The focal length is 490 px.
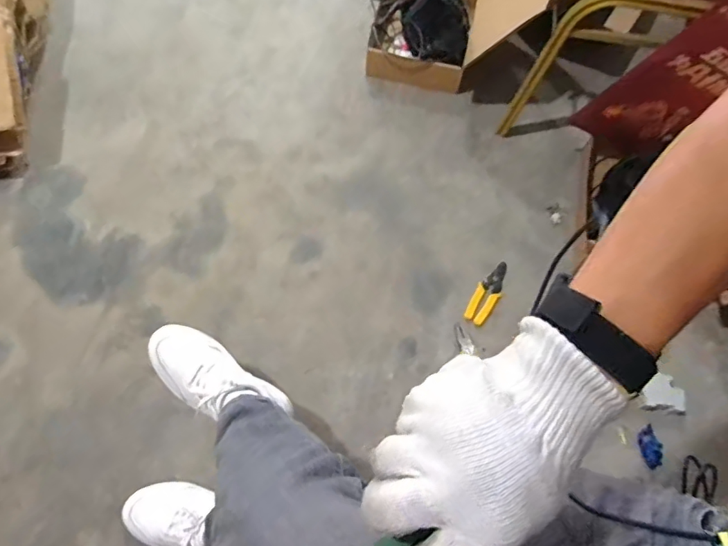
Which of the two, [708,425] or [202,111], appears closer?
[708,425]

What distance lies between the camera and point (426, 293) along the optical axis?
1.09 meters

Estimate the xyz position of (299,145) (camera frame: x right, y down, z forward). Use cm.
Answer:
(-17.2, -33.6, 129.7)

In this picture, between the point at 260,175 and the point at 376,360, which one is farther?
the point at 260,175

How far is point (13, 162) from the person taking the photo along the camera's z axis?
115.7cm

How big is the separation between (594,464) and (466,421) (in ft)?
2.75

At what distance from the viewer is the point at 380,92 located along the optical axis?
1356 millimetres

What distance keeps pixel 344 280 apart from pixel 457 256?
26.5 cm

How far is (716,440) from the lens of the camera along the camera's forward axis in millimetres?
953

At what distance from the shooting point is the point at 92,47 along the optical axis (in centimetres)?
134.9

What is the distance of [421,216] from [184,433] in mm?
711

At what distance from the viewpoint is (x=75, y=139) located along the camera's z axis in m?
1.21

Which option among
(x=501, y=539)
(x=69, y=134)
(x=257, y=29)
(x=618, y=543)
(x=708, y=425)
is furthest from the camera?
(x=257, y=29)

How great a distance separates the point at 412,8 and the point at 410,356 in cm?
101.2

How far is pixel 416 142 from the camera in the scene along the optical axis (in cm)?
133.1

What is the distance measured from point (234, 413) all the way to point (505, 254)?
29.27 inches

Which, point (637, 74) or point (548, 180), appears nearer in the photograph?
point (637, 74)

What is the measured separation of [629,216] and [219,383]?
0.61m

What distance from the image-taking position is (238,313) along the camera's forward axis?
1.01 metres

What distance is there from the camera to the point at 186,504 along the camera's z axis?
0.82 m

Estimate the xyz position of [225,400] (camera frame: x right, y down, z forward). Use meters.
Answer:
(-0.204, 0.187, 0.715)

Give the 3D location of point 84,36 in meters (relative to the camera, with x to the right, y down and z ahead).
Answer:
(-0.792, -0.670, 1.365)

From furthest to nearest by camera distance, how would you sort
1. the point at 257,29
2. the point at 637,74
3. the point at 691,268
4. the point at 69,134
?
the point at 257,29, the point at 69,134, the point at 637,74, the point at 691,268
